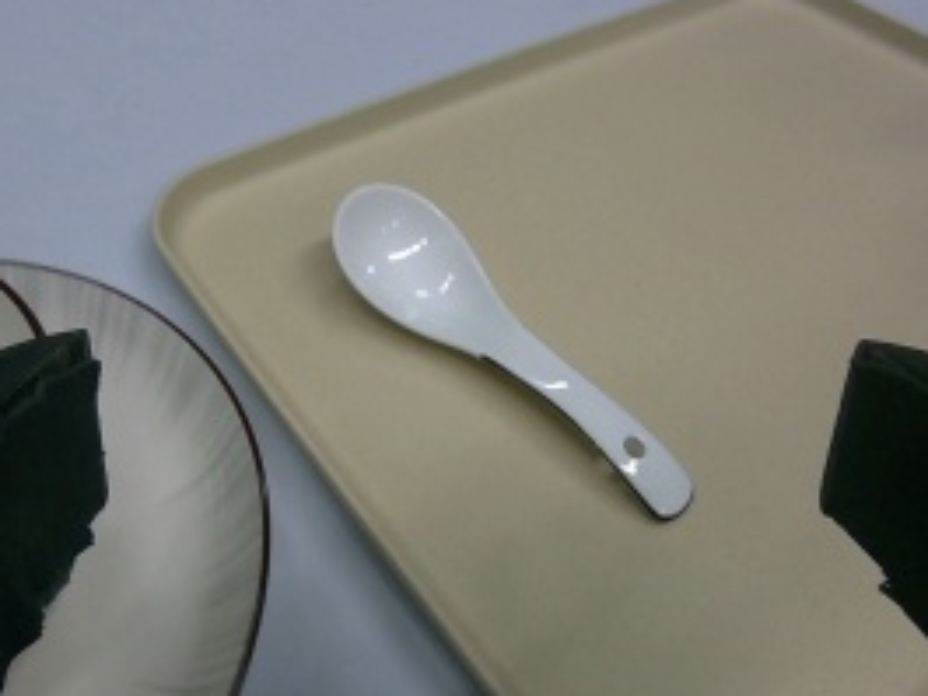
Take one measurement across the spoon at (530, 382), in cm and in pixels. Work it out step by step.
True span ≈ 13.6 cm
Endpoints: (346, 199), (668, 520)
Span in pixels = √((668 - 346)² + (520 - 199)²) = 455 px
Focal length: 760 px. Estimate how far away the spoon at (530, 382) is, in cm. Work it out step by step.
Depth = focal length × true span / span in pixels = 760 × 13.6 / 455 = 22.7 cm
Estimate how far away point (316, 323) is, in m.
0.243
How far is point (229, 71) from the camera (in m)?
0.338
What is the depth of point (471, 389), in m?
0.230
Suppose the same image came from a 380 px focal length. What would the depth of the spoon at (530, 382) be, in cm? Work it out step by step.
Depth = focal length × true span / span in pixels = 380 × 13.6 / 455 = 11.4 cm
